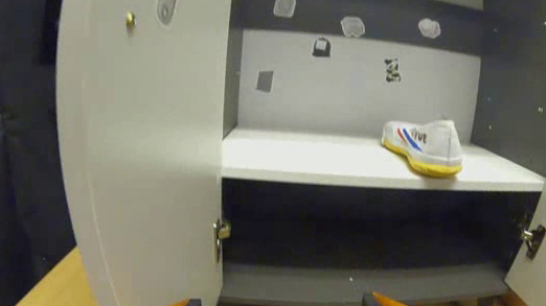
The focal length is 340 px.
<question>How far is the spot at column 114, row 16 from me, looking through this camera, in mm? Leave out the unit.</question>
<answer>124</answer>
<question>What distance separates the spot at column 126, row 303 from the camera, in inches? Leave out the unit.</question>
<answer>6.0</answer>
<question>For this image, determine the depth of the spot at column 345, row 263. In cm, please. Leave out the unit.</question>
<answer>49.4</answer>
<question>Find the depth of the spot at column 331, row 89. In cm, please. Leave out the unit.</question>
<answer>66.6</answer>
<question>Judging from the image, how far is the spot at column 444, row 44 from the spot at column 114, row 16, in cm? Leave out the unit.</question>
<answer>69.8</answer>
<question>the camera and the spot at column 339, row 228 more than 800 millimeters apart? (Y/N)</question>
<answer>N</answer>
